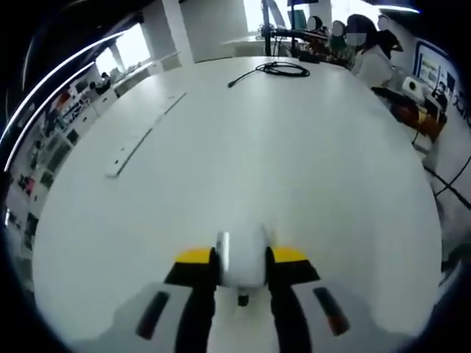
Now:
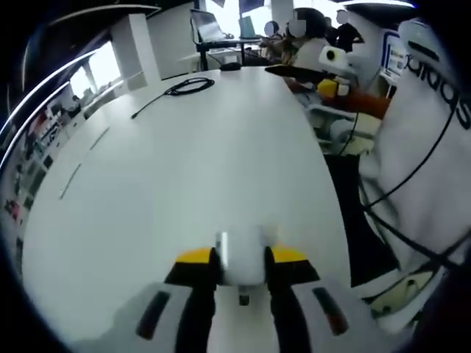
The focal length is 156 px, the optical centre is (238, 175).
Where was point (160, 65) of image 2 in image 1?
[194, 49]
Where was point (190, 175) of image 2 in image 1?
[368, 167]
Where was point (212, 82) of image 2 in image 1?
[307, 72]
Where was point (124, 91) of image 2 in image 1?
[157, 70]
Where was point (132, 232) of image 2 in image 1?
[339, 226]
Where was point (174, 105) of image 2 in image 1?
[286, 86]
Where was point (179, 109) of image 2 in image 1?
[300, 93]
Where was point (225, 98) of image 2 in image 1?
[339, 94]
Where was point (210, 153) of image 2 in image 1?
[370, 149]
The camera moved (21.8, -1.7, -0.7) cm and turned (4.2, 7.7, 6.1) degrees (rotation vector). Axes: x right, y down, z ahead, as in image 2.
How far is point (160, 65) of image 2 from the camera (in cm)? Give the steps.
Same point in image 1: (194, 49)
Lens distortion: too large to triangulate
Depth by eye ≈ 348.5 cm
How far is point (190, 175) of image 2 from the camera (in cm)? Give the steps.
Same point in image 1: (368, 167)
Lens distortion: too large to triangulate
Depth by eye ≈ 19.1 cm
